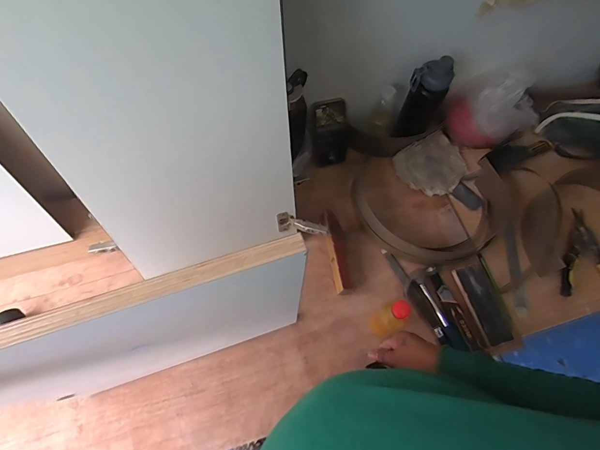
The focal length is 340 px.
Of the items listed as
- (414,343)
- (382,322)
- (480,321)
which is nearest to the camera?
(414,343)

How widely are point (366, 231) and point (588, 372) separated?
3.493 feet

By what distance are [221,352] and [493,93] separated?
82.6cm

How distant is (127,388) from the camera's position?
2.245 feet

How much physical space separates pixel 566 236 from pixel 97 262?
109.7 centimetres

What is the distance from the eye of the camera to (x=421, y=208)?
88.8cm

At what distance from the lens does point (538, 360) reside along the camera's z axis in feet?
3.998

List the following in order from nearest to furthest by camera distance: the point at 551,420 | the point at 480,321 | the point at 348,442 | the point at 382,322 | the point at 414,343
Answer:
the point at 551,420
the point at 348,442
the point at 414,343
the point at 382,322
the point at 480,321

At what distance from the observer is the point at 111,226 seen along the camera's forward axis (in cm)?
60.7

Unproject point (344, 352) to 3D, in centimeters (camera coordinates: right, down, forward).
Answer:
(9.5, 27.2, 73.1)

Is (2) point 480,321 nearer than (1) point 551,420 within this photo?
No

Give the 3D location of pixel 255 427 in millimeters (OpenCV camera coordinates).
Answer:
(-86, 391, 665)

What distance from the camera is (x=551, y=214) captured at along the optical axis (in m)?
0.779

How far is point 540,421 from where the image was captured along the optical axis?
8.80 inches

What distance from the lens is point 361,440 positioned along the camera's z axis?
0.269 m

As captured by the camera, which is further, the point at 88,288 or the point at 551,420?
the point at 88,288

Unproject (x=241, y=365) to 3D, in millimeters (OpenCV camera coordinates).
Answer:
(-121, 287, 705)

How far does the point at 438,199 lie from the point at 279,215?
16.88 inches

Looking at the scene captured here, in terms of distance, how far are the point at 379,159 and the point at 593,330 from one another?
109.8 centimetres

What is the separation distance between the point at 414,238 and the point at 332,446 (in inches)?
25.45

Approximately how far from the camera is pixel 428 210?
0.861 metres

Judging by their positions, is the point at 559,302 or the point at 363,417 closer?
the point at 363,417

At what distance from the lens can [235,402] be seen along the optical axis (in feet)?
2.237
